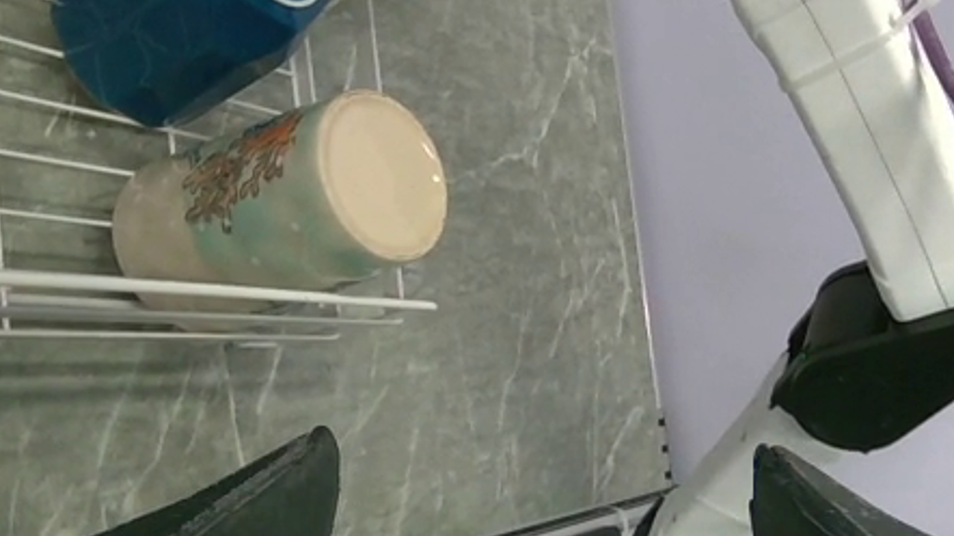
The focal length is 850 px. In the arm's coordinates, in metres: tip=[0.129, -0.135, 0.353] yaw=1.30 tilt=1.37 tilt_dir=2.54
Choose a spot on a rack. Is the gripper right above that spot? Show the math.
Rack: pixel (11, 169)
Where the gripper would land: left of the image
Gap right in the image ≈ 0.032 m
Gap up in the image ≈ 0.176 m
Image right, in the arm's axes = (cos(yaw), sin(yaw)) = (cos(1.30), sin(1.30)) = (0.267, 0.964)
Image up, in the arm's axes = (-sin(yaw), cos(yaw)) = (-0.964, 0.267)
Move = gap right × image right + gap up × image up = 0.032 × (0.267, 0.964) + 0.176 × (-0.964, 0.267) = (-0.161, 0.078) m
New position = tip + move = (0.129, -0.135) + (-0.161, 0.078) = (-0.032, -0.057) m
Length of the move = √((-0.161)² + 0.078²) = 0.179 m
Lined up (within 0.02 m)? 0.179 ≥ 0.02, so no
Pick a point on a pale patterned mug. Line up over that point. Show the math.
Pale patterned mug: pixel (324, 195)
Where the gripper would land: left of the image
Gap right in the image ≈ 0.073 m
Gap up in the image ≈ 0.129 m
Image right, in the arm's axes = (cos(yaw), sin(yaw)) = (cos(1.30), sin(1.30)) = (0.267, 0.964)
Image up, in the arm's axes = (-sin(yaw), cos(yaw)) = (-0.964, 0.267)
Move = gap right × image right + gap up × image up = 0.073 × (0.267, 0.964) + 0.129 × (-0.964, 0.267) = (-0.105, 0.105) m
New position = tip + move = (0.129, -0.135) + (-0.105, 0.105) = (0.024, -0.030) m
Length of the move = √((-0.105)² + 0.105²) = 0.148 m
Lined up before moving (within 0.02 m)? 0.148 ≥ 0.02, so no
